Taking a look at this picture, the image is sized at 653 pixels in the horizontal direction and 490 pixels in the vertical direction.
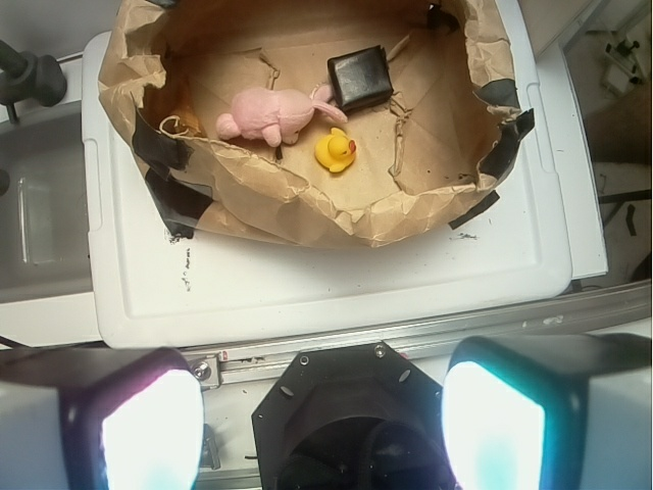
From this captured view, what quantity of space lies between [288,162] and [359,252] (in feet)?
0.332

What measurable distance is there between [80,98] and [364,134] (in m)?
0.276

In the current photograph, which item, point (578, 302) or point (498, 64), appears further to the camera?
point (578, 302)

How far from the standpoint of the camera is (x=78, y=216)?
30.1 cm

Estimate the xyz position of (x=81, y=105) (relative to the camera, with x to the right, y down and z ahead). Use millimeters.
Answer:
(-221, -139, 307)

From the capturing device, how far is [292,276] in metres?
0.292

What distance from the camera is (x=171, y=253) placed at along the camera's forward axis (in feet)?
0.965

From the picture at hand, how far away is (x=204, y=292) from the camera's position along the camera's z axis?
29.2 centimetres

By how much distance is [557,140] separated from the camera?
29.6 cm

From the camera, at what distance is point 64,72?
1.020 ft

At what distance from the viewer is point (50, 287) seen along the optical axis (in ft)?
0.976

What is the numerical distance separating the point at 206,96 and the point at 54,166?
0.162 metres

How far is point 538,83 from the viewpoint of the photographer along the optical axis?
0.298m

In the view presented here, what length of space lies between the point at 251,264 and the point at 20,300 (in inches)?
8.90

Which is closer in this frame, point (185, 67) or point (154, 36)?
point (154, 36)

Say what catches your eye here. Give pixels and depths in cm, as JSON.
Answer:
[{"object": "metal rail", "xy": [408, 338], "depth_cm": 28.8}]

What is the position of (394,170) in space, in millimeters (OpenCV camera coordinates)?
(74, -69, 295)
